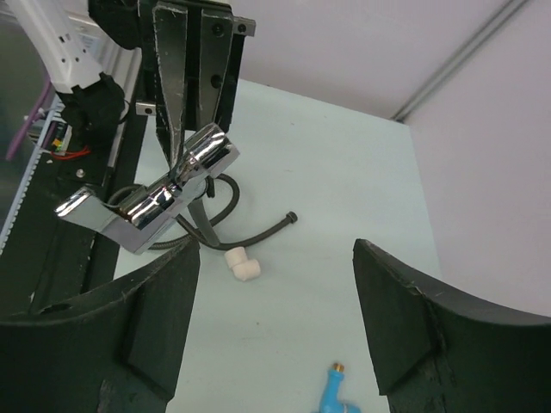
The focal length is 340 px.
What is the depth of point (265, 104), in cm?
82.2
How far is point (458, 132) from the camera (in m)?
0.809
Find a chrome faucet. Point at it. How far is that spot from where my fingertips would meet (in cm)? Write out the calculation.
Where the fingertips would meet: pixel (276, 246), depth ≈ 14.9 cm
Chrome faucet: pixel (134, 223), depth ≈ 17.0 cm
Ahead = object depth − fingertip depth = 17.0 − 14.9 = 2.1 cm
Right of the fingertips ≈ -7.2 cm
Down from the fingertips ≈ -0.9 cm
Straight-line distance = √(ahead² + right² + down²) = √(2.1² + (-7.2)² + (-0.9)²) = 7.6 cm
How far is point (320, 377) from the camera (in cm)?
58.9
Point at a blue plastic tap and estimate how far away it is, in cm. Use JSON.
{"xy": [330, 395], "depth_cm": 56.3}
